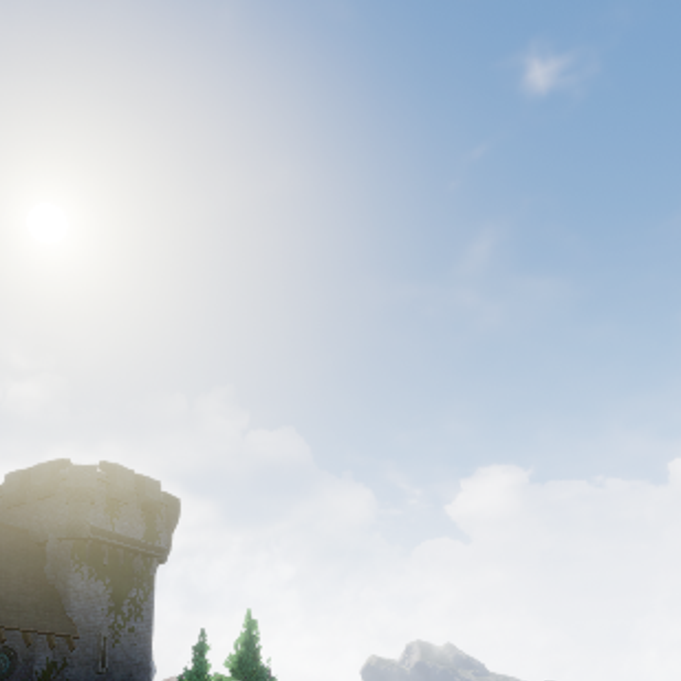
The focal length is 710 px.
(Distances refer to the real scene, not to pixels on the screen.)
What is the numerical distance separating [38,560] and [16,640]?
518 centimetres

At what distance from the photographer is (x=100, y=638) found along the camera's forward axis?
31.4 metres

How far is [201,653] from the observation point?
1122 inches

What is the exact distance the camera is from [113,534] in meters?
33.8

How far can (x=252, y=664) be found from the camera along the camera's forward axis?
32.7 meters

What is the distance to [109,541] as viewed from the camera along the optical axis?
110 ft

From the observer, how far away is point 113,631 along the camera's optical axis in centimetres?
3241

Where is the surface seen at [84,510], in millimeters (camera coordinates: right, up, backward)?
(-12582, -8497, -32723)

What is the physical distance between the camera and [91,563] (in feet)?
107

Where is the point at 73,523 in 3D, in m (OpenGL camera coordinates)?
(-13.01, -9.06, -32.30)

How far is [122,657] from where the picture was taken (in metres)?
32.3

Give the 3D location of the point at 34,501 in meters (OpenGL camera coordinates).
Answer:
(-15.78, -8.44, -34.19)

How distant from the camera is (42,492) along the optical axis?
33.7 meters
